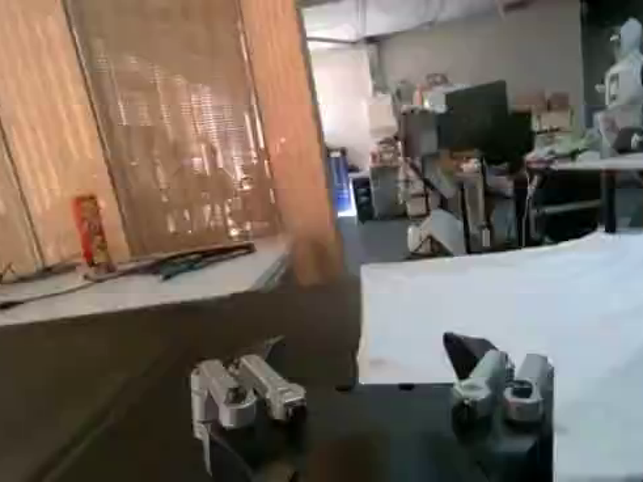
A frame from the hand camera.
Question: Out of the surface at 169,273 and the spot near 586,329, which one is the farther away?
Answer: the surface at 169,273

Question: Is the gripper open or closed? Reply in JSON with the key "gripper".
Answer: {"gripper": "open"}

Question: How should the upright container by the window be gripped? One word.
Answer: Gently

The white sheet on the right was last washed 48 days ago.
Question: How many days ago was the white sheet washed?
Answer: The white sheet was last washed 48 days ago.

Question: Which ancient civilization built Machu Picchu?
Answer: The Inca

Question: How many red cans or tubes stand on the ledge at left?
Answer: There is one red can or tube on the ledge.

